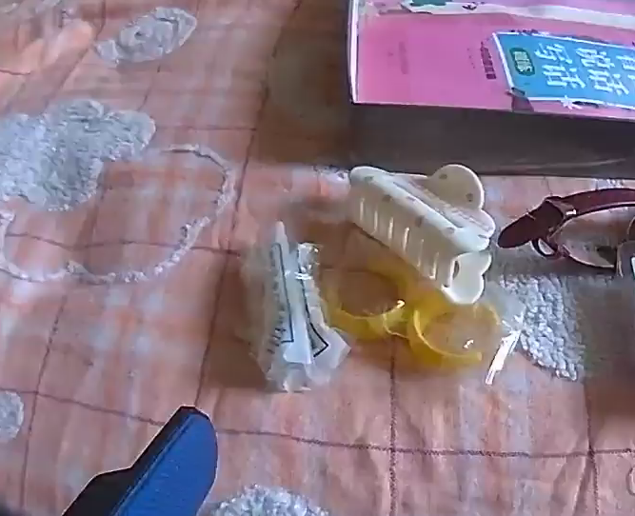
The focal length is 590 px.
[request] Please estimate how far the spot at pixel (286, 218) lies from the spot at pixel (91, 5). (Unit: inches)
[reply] 11.2 in or so.
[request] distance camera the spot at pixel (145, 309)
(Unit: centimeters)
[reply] I'd estimate 24.9 cm.
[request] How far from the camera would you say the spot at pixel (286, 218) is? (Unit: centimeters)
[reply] Roughly 27.4 cm.
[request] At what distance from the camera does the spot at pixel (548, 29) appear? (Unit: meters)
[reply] Maybe 0.391 m.
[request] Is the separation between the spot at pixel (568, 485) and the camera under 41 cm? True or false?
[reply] true
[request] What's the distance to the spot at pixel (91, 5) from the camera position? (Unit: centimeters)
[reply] Depth: 41.3 cm.
